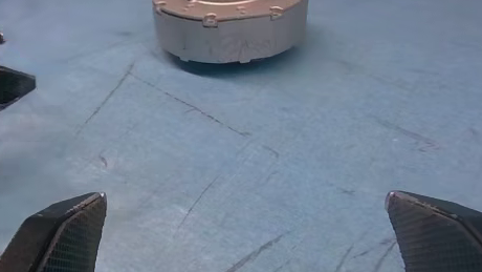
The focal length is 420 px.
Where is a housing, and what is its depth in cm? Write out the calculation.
Location: (229, 9)
Edge pixels: (153, 11), (307, 11)
Size in the image = 307 − 153 = 154 px
Actual size ≈ 9.4 cm
Distance = focal length × actual size / size in the image = 420 × 9.4 / 154 = 25.6 cm
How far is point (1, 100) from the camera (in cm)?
19.2
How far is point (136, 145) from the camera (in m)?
0.21
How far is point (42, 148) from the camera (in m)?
0.22
